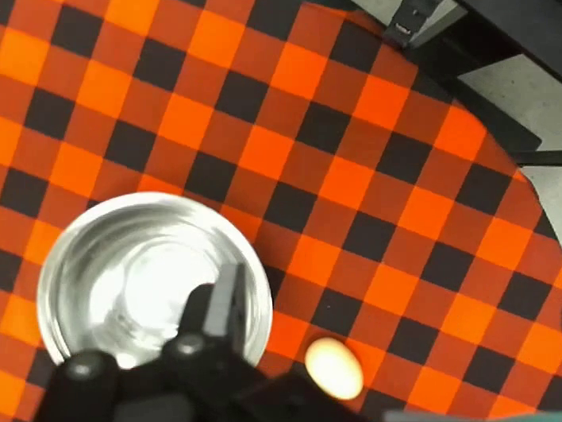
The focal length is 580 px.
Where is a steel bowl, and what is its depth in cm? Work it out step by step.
Position in the image: (149, 242)
Endpoints: (38, 284), (265, 275)
Size in pixels = sqrt((265 - 38)**2 + (284 - 275)**2) = 227 px
Real size ~ 19.1 cm
Depth = focal length * real size / size in pixels = 580 * 19.1 / 227 = 48.8 cm
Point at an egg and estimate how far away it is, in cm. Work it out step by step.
Position in the image: (332, 364)
Endpoints: (310, 344), (359, 392)
Size in pixels = sqrt((359 - 310)**2 + (392 - 344)**2) = 69 px
Real size ~ 6.3 cm
Depth = focal length * real size / size in pixels = 580 * 6.3 / 69 = 53.0 cm
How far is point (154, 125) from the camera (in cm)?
55.1
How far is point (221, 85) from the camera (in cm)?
54.4
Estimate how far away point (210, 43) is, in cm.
53.9
